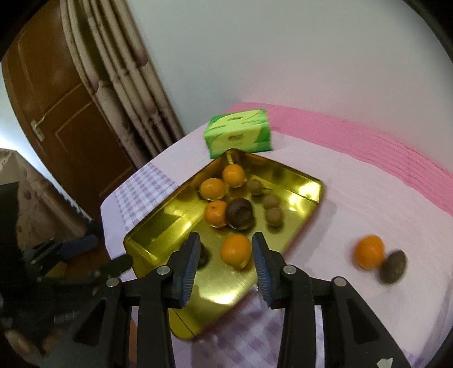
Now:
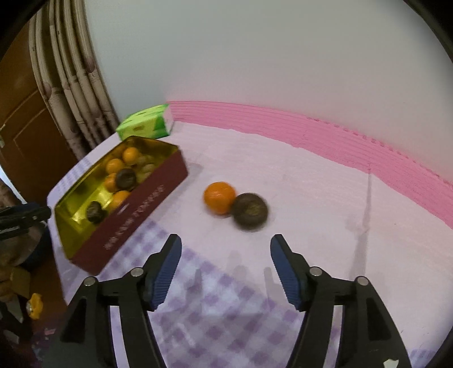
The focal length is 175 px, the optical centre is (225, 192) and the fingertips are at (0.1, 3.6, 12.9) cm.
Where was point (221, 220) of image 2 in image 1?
[365, 273]
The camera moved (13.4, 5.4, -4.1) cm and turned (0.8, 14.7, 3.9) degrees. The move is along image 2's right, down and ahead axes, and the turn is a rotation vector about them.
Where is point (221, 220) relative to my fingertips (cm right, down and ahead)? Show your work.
In image 1: (365, 273)
Lens distortion: too large to triangulate
Depth by eye ≈ 21.2 cm
Right of the camera = (x - centre x) · depth / focal length = (221 - 225) · 21.2 / 175 = -0.5 cm
Down from the camera = (y - centre y) · depth / focal length = (220 - 192) · 21.2 / 175 = 3.4 cm
From the fingertips = (right, down, depth) - fingertips = (-0.5, 3.4, 21.2) - (0.1, 3.6, 12.9) = (-0.6, -0.2, 8.3) cm
Between the fingers? no
